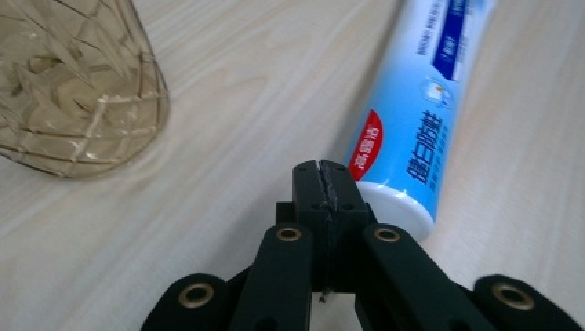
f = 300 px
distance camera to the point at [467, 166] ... 143 mm
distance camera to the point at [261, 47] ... 173 mm
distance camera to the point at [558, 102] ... 163 mm
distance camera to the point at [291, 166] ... 139 mm
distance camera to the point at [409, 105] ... 126 mm
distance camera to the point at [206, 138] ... 144 mm
